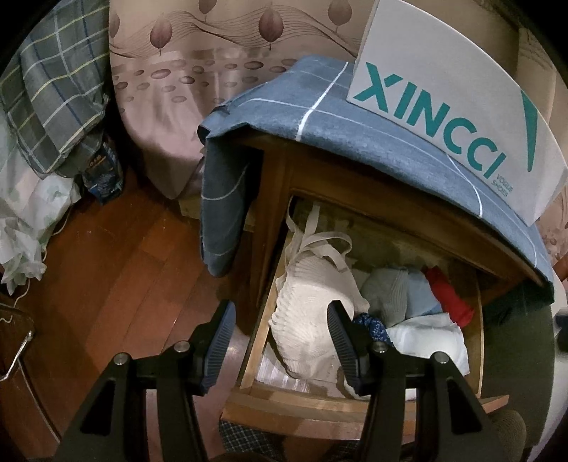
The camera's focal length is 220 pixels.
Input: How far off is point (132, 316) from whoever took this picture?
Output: The range from the camera to point (132, 316) is 462 mm.
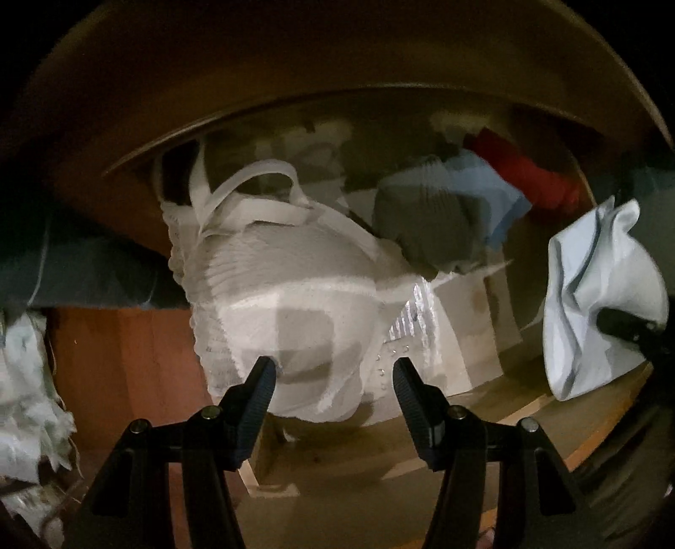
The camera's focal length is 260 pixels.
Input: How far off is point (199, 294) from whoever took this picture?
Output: The range from the camera to point (199, 294) is 118 mm.
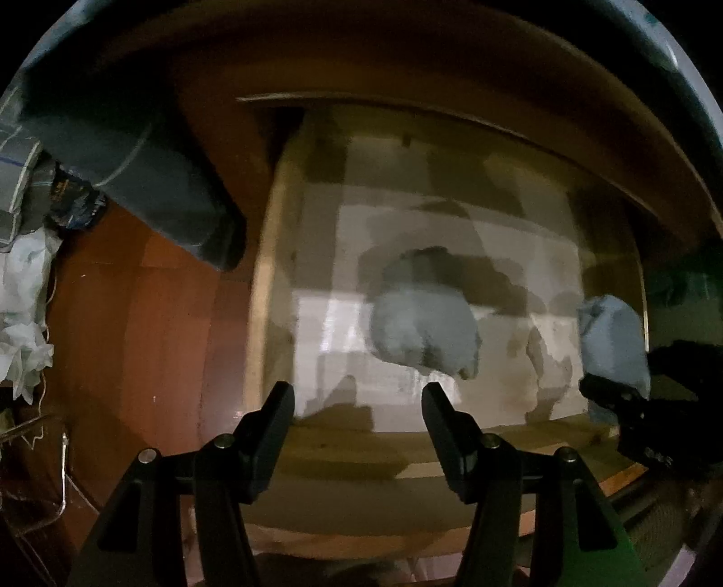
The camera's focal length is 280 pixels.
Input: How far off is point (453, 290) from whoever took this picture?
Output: The range from the camera to point (453, 290) is 226 mm.
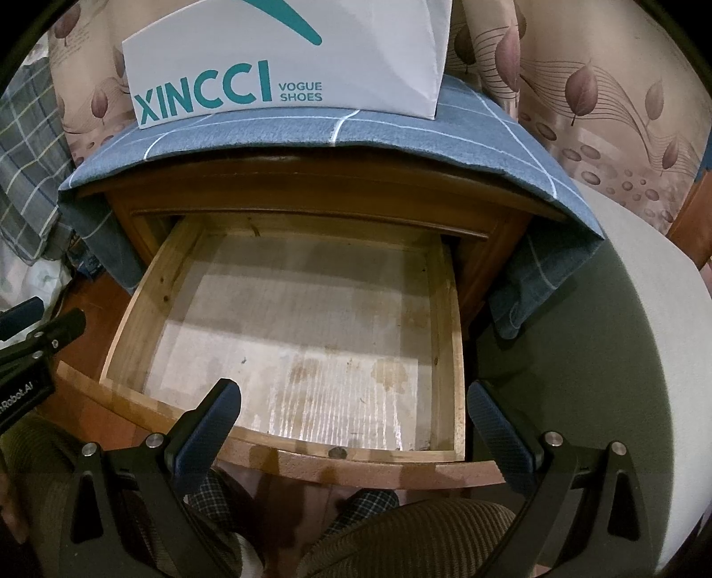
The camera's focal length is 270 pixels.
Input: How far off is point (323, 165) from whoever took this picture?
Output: The range from the camera to point (323, 165) is 146 mm.
